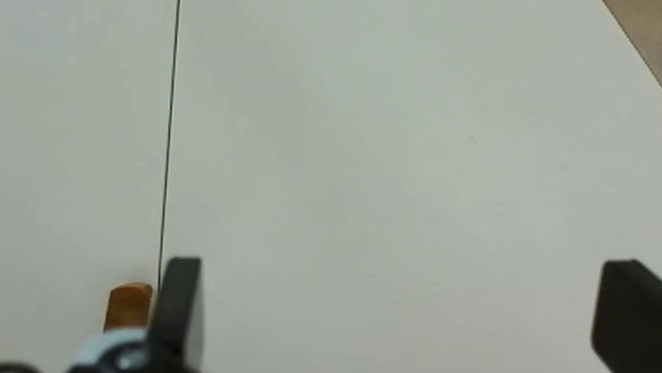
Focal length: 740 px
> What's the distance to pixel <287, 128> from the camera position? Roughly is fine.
It's 48 cm away.
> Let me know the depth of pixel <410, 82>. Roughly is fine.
45 cm.
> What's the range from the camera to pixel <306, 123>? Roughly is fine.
About 47 cm from the camera.
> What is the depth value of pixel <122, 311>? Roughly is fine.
The camera is 51 cm from pixel <122, 311>.
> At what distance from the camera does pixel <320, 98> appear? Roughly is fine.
Roughly 47 cm.
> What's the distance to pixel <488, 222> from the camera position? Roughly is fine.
Maybe 47 cm.
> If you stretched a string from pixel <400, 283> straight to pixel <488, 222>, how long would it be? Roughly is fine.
It comes to 7 cm.
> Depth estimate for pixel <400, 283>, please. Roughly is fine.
The depth is 49 cm.
